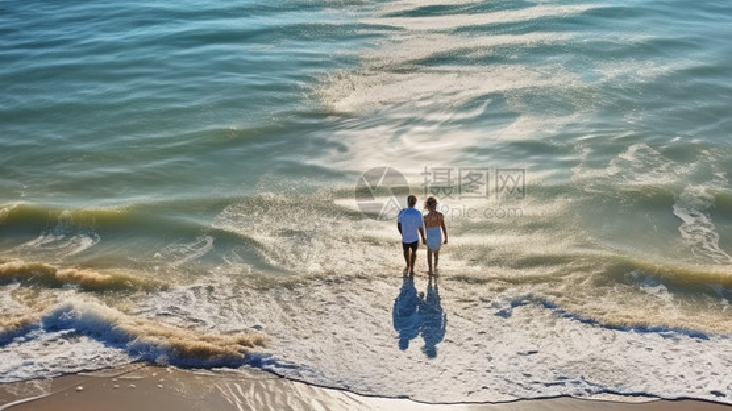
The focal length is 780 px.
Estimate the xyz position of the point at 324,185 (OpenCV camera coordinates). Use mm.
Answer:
(-779, -392, 15118)

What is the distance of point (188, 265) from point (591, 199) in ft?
23.8

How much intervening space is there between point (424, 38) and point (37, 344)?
14485 mm

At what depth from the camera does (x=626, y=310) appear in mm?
11198

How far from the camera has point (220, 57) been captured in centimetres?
2184

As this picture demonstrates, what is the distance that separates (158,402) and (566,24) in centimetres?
1793

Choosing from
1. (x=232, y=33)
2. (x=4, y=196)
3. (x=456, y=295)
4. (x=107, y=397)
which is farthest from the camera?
(x=232, y=33)

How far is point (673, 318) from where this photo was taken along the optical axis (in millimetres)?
10958

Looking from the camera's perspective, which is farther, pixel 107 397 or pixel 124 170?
pixel 124 170

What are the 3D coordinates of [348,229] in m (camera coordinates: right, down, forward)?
(-0.29, 0.42, 13.59)

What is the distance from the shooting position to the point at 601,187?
14653mm

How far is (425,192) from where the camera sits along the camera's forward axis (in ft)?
48.3

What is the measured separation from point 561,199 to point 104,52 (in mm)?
14542

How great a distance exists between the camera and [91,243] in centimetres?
1386

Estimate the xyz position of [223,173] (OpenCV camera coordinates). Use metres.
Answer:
(-2.82, -0.65, 15.93)

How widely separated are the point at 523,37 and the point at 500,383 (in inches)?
581

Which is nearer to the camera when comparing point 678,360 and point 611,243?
point 678,360

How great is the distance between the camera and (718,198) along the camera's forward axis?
46.2 ft

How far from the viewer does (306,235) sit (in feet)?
44.4

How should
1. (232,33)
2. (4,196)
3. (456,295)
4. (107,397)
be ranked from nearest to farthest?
1. (107,397)
2. (456,295)
3. (4,196)
4. (232,33)

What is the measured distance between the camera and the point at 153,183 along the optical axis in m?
15.8

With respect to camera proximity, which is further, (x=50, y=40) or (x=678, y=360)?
(x=50, y=40)

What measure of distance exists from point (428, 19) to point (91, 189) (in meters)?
12.2
